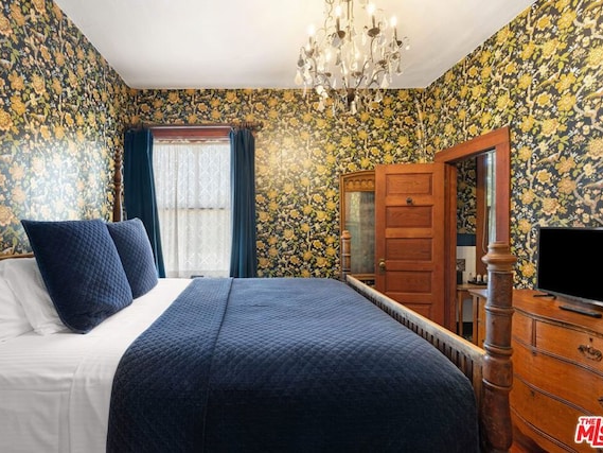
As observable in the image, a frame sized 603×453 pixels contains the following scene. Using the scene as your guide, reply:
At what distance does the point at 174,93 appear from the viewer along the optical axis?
330 cm

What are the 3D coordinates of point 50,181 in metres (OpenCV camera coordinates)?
(-1.70, -0.30, 1.99)

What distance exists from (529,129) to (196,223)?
303 centimetres

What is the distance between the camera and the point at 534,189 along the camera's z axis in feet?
7.09

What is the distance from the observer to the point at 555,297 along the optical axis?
1.90m

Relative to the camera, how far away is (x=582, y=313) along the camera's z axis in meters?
1.62

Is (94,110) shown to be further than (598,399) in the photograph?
Yes

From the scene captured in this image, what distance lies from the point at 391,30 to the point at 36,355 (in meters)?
2.89

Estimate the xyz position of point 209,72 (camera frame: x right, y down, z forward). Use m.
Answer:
(-0.90, -1.49, 2.94)

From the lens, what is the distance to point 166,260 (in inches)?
130

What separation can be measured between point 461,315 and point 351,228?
147 centimetres

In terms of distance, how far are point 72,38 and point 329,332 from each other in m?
2.76

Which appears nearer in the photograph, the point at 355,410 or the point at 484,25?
the point at 355,410

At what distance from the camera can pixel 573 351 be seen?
1.54 meters

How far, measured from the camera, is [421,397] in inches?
36.6

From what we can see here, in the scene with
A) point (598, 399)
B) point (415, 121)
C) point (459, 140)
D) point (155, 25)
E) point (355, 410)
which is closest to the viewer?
point (355, 410)

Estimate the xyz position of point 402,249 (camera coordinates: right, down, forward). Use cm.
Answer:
(101, 24, 318)

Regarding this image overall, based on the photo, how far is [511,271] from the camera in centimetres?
98

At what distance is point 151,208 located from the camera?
3.18 metres

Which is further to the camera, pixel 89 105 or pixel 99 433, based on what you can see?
pixel 89 105

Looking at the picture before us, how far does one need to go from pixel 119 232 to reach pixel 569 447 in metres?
2.64

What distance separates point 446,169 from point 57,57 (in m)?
3.40

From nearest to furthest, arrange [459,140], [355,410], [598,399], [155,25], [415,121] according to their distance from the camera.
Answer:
1. [355,410]
2. [598,399]
3. [155,25]
4. [459,140]
5. [415,121]
